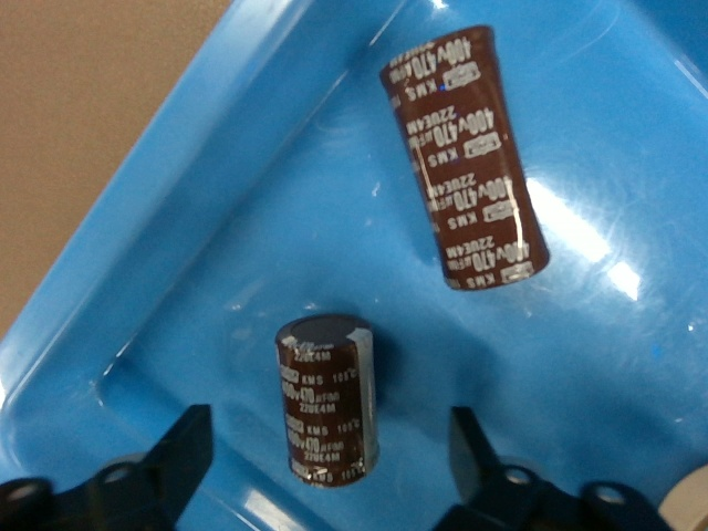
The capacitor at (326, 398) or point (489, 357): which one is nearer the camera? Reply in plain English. Of the capacitor at (326, 398) and point (489, 357), the shallower in depth is the capacitor at (326, 398).
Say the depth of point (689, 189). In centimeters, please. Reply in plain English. The z-distance from the camera to point (689, 189) is 12.4 centimeters.
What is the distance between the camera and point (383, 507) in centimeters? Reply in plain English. Looking through the camera, point (383, 507) is about 16.4 centimeters away.
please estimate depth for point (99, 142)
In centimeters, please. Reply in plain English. The depth of point (99, 142) is 14.0 centimeters.
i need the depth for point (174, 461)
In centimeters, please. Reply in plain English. In camera coordinates, point (174, 461) has a depth of 12.1 centimeters.
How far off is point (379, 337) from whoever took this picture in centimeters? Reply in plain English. From where the picture was taken, point (379, 337) is about 14.6 centimeters away.
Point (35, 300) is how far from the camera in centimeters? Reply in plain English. The camera depth at point (35, 300) is 12.2 centimeters.
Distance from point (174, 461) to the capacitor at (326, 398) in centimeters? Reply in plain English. The distance separating the capacitor at (326, 398) and point (174, 461) is roughly 4.7 centimeters.
